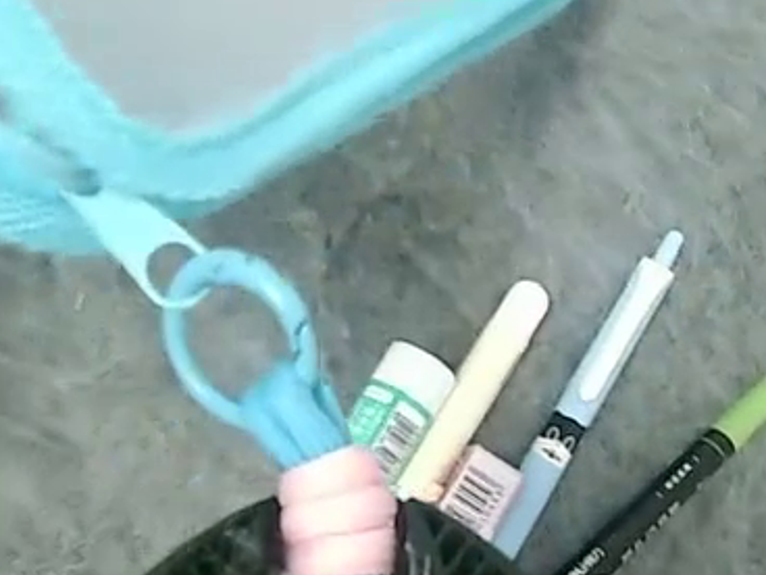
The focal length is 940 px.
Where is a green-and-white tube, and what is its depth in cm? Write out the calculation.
Position in the image: (398, 407)
Edges: (362, 388), (426, 428)
Apparent span = √((426 − 362)² + (428 − 388)²) = 75 px
Real span ≈ 1.9 cm
Distance from the camera = focal length × real span / apparent span = 940 × 1.9 / 75 = 23.8 cm
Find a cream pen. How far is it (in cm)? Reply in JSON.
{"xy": [473, 376], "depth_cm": 24.7}
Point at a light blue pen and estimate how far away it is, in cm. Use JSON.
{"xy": [596, 376], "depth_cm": 25.7}
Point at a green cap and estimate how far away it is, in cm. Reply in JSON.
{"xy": [752, 411], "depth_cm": 27.3}
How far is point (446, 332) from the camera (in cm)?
25.6
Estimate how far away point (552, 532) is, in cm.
26.0
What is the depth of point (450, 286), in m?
0.258
